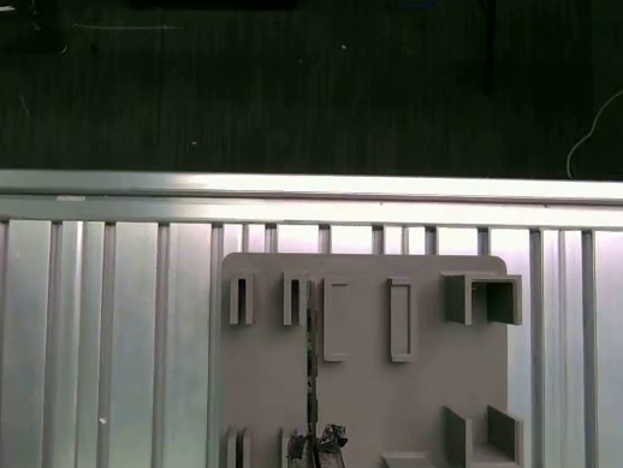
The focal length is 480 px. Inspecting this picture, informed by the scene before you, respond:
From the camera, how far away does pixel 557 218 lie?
370 millimetres

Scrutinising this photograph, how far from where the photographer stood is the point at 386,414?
33.8cm

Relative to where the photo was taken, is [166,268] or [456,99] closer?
[166,268]

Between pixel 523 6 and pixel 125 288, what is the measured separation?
131.5 cm

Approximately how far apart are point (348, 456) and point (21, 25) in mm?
1308

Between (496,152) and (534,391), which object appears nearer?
(534,391)

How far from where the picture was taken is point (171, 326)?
0.339 meters

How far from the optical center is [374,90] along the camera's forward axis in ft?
3.976

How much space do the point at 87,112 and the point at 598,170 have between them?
4.224 feet

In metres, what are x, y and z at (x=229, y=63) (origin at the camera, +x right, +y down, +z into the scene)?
(-0.205, -0.422, 1.188)

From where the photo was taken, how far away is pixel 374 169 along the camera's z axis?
46.93 inches

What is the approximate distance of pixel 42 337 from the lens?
0.330 m

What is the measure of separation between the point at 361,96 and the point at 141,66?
550mm

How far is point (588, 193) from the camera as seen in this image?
0.372 m

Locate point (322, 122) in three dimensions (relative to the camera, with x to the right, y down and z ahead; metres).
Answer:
(0.026, -0.274, 1.192)

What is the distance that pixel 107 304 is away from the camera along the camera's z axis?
0.337 meters
